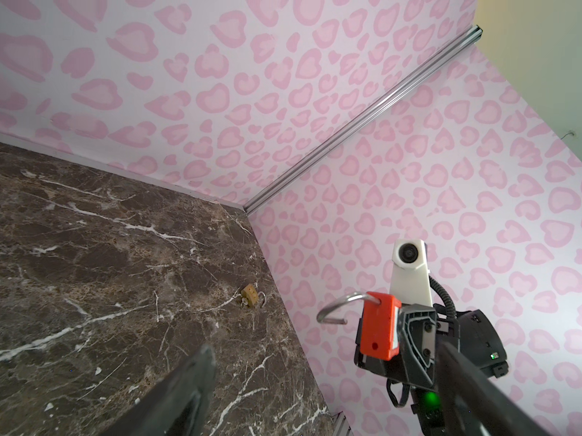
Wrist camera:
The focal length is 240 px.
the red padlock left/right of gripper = Right.
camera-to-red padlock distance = 17 centimetres.
